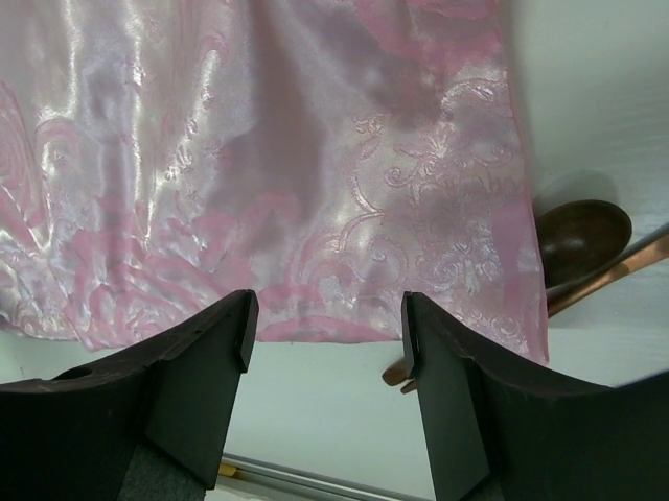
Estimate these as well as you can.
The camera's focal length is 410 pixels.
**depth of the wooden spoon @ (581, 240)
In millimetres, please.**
160

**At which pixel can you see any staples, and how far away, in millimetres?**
not in the image

